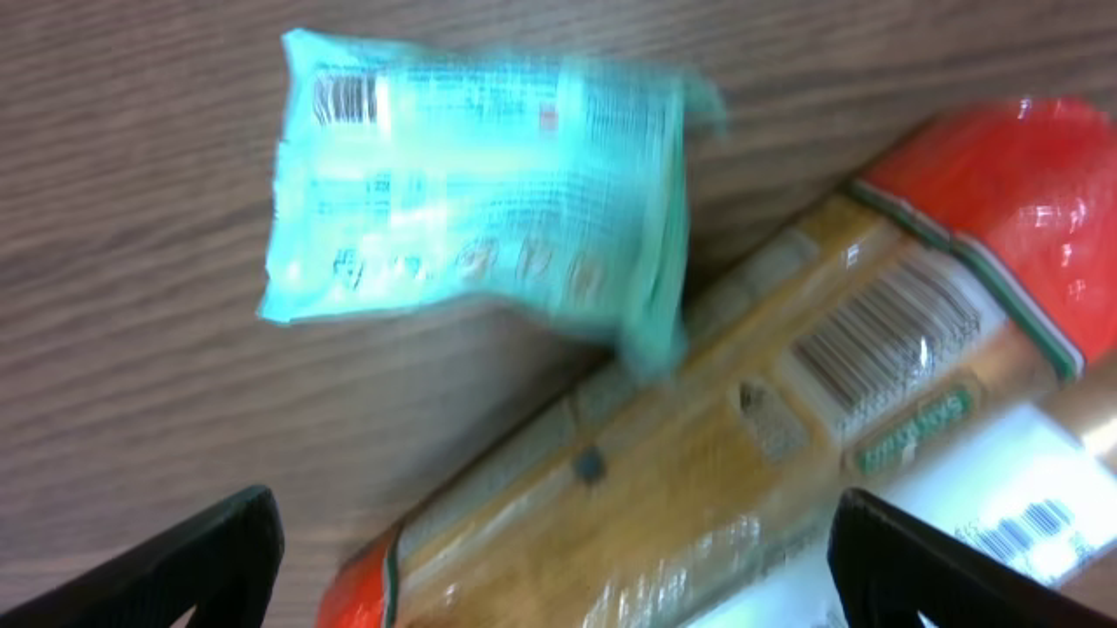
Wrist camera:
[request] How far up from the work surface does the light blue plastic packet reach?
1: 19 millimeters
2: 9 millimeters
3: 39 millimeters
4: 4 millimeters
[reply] 3
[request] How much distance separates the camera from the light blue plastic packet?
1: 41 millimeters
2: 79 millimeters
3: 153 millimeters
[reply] 3
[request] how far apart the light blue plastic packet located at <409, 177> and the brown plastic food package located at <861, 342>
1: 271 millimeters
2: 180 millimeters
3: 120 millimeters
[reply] 3
